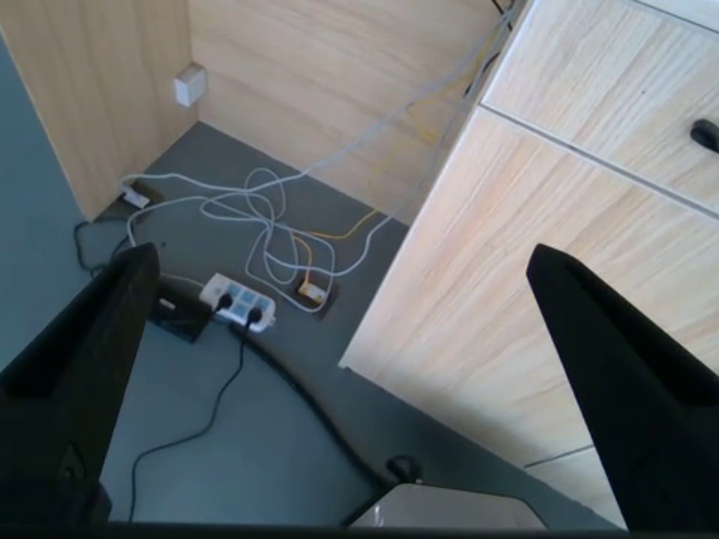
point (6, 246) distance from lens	102.6 centimeters
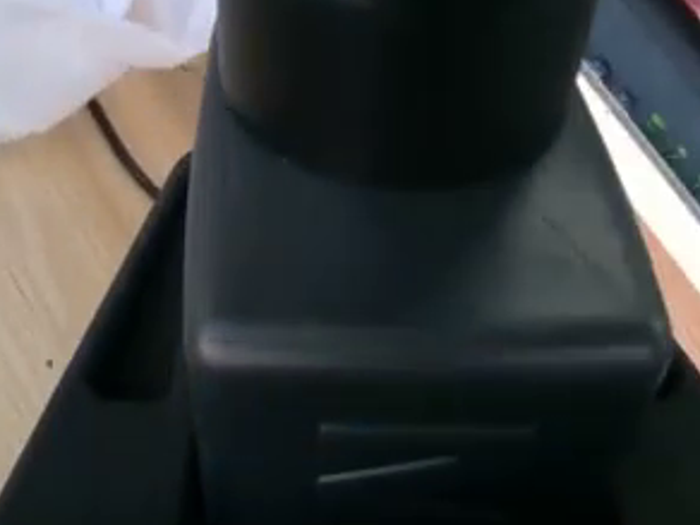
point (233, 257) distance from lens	6.6 centimeters
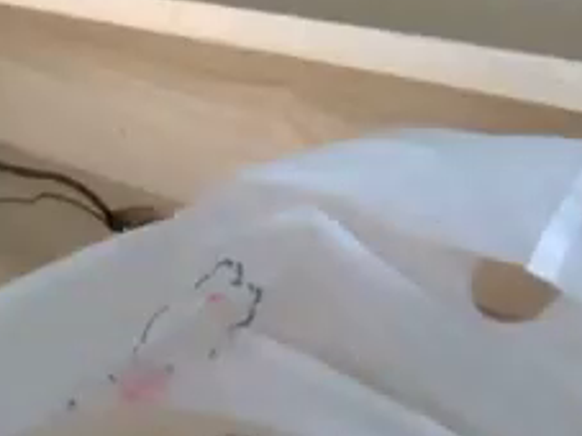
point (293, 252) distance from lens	28.9 centimeters
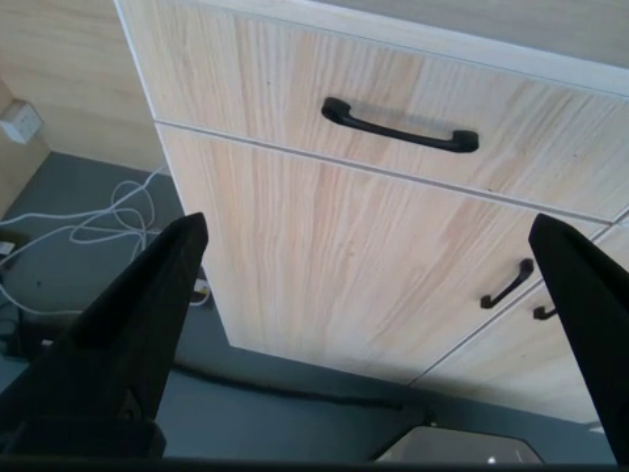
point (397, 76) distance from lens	30.8 centimeters
